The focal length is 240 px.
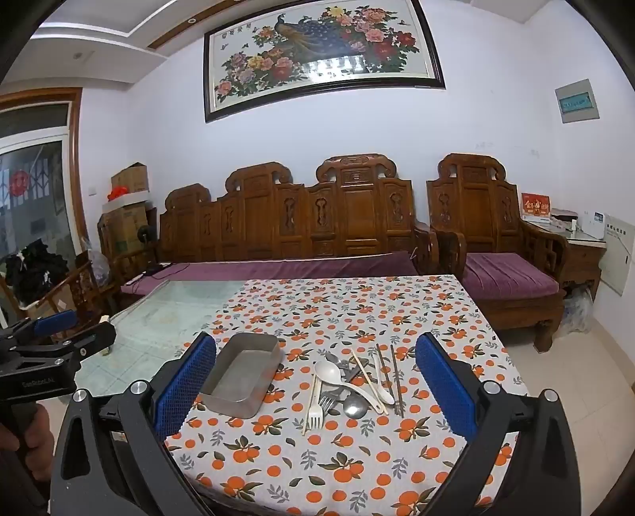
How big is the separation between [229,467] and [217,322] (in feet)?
1.627

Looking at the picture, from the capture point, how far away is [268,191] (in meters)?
1.640

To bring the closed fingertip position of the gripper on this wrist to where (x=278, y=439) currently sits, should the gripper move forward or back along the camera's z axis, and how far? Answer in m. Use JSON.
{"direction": "forward", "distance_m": 0.204}

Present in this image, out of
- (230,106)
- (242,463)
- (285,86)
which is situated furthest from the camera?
(230,106)

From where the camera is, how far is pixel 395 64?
1.162 meters

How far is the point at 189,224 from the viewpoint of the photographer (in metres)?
1.839

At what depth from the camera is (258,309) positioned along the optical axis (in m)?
0.786

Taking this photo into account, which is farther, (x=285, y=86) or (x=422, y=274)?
(x=285, y=86)

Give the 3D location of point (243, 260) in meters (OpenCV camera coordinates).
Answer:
(-0.534, -0.053, 1.744)

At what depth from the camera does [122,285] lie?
1514mm

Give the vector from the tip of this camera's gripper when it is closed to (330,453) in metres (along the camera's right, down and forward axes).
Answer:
(0.020, 0.252, 0.172)

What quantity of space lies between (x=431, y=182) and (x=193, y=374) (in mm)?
1634

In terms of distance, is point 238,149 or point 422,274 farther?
point 238,149

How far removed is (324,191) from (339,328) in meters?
1.135

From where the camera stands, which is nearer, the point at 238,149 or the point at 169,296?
the point at 169,296

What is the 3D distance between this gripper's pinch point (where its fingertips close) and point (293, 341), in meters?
0.502

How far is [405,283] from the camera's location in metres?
0.842

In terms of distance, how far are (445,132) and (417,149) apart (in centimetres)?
24.8

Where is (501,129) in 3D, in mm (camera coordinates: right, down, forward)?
(1304, -974, 1140)

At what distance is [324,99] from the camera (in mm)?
1378

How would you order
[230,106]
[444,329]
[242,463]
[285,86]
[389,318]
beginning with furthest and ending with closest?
[230,106] > [285,86] > [389,318] > [444,329] > [242,463]

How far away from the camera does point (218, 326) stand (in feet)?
2.291

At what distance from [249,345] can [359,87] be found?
163.7 cm

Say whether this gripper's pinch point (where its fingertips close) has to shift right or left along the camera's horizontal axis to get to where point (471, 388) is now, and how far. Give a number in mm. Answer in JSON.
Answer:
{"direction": "right", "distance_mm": 54}

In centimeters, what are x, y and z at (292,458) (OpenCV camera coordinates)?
(-3.7, 29.7, 29.6)

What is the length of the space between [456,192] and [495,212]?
0.314m

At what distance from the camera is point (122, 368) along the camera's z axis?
0.494 m
